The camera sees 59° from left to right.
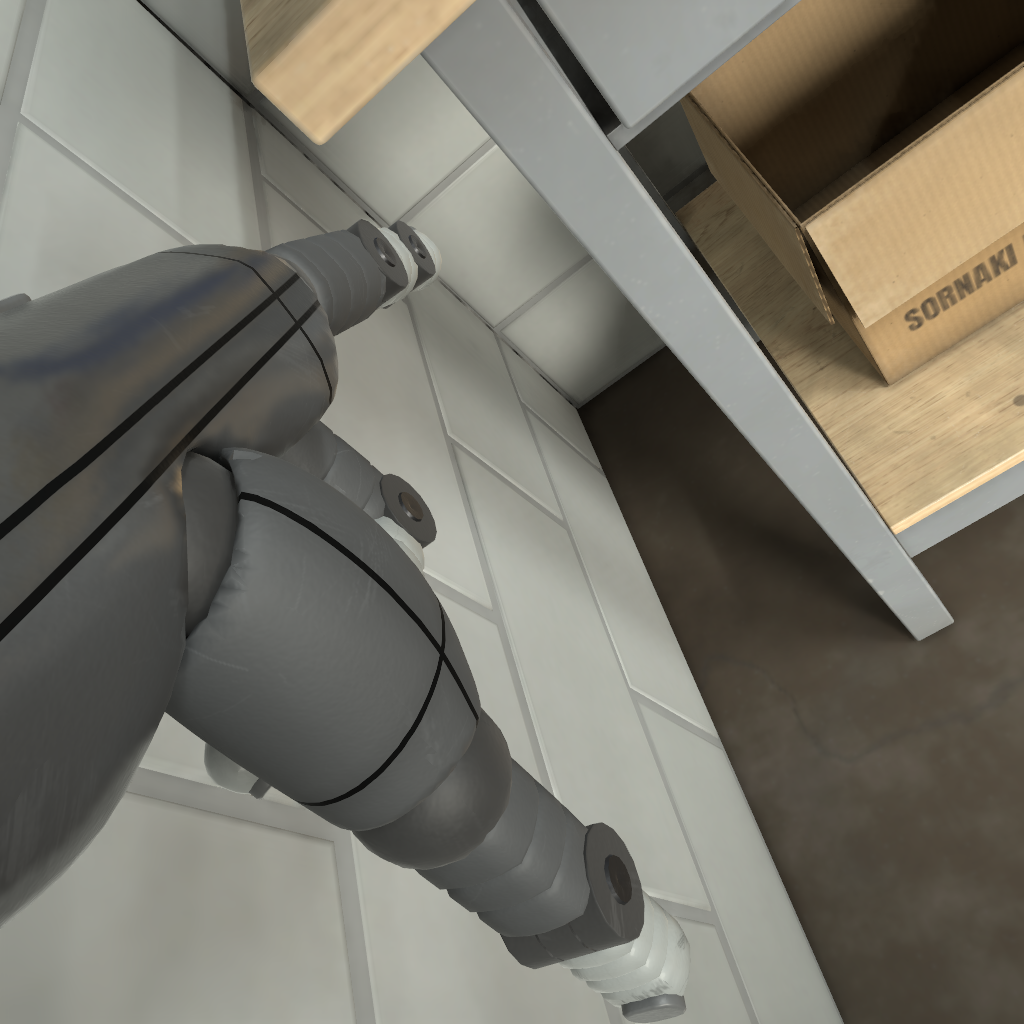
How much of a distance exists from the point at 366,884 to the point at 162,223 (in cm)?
49.3

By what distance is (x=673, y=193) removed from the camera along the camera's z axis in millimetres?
1205

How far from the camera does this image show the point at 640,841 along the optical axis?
73.7 cm

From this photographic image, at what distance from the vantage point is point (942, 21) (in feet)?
2.965

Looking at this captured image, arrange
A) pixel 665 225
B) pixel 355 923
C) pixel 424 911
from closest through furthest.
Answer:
pixel 355 923 < pixel 424 911 < pixel 665 225

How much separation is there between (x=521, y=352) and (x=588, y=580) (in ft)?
1.506

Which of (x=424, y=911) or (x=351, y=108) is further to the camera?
(x=424, y=911)

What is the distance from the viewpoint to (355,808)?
87mm

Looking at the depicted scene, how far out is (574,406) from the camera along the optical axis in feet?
4.798

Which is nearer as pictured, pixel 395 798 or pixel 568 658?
pixel 395 798

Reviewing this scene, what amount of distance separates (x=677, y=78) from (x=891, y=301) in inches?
15.41

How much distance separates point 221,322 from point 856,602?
1.063 metres

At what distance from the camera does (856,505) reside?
0.765 meters

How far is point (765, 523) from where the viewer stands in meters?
1.170

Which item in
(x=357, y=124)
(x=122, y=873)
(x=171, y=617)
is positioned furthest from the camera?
(x=357, y=124)

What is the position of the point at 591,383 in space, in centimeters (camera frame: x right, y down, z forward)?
(12.5, -20.2, 142.2)

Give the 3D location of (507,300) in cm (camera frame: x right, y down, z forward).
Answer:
(-0.6, -29.5, 126.5)

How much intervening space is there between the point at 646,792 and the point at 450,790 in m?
0.756

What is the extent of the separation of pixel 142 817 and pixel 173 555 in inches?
13.64

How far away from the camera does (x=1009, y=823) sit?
2.867 ft

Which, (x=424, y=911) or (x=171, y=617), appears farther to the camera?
(x=424, y=911)

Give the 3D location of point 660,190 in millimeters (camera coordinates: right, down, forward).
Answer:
(196, -423, 1195)

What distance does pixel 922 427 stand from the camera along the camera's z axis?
0.832 meters
